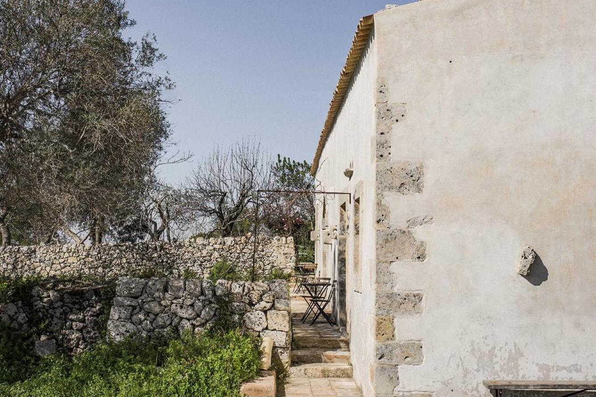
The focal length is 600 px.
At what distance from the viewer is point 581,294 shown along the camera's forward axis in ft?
20.3

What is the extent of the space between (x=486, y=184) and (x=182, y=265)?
12374 millimetres

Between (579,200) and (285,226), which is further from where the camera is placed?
(285,226)

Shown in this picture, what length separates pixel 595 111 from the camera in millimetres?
6246

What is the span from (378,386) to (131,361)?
12.1 ft

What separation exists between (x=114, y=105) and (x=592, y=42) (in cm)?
688

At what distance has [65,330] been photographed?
966 cm

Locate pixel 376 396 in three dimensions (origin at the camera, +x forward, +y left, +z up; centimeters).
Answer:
(613, -78, -196)

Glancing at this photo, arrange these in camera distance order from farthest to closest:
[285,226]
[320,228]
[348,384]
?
[285,226] > [320,228] > [348,384]

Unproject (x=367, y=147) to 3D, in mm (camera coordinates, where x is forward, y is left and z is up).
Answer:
(6942, -800, 597)

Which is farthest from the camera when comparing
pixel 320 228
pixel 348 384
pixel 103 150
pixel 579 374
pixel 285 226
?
pixel 285 226

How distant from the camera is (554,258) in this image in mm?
6189

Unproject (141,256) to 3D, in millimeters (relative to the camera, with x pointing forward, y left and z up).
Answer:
(16516, 4291, -1566)

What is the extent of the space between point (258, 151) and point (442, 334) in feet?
60.7

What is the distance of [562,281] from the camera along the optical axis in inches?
243

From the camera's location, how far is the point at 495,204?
6.21 meters

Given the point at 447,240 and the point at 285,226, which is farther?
the point at 285,226

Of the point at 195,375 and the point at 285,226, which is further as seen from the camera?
the point at 285,226

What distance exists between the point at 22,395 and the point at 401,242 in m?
5.17

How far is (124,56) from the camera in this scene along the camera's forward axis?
33.6 feet

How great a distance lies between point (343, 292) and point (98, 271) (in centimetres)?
850

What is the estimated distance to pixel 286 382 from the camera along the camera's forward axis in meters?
7.51

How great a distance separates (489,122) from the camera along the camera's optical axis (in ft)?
20.5
